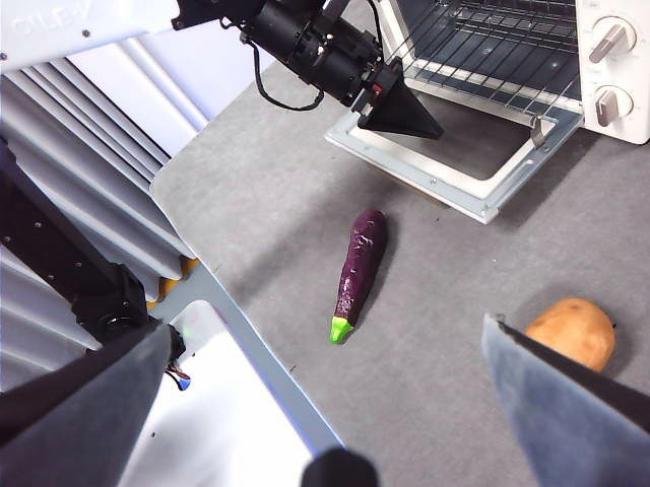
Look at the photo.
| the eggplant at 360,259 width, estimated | 4 cm |
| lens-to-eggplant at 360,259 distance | 53 cm |
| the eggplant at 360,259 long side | 16 cm |
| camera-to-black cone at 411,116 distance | 47 cm |
